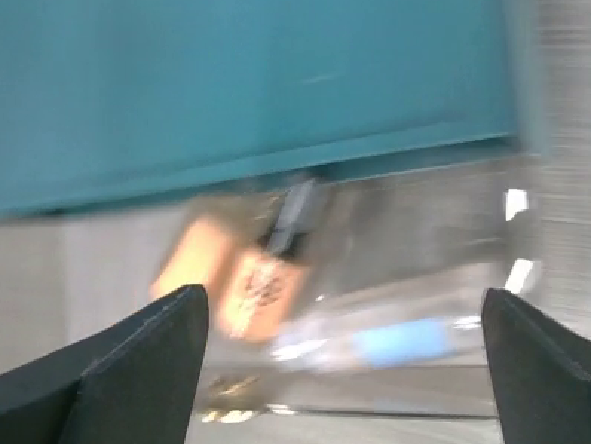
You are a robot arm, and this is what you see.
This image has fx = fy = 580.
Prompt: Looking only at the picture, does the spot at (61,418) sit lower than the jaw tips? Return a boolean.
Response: True.

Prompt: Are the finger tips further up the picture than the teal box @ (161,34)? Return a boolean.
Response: False.

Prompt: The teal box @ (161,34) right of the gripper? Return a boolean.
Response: false

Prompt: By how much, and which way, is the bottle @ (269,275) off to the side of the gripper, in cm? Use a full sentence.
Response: The arm's lateral step to align the jaws with the bottle @ (269,275) is 4.1 cm to the left.

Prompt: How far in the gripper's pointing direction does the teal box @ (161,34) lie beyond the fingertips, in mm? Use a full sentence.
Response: Ignoring sideways offset, the teal box @ (161,34) is ahead of the fingertips along the gripper's axis by 167 mm.

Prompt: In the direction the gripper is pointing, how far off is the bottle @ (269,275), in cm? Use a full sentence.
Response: The approach depth from the fingertips to the bottle @ (269,275) is about 9.2 cm.

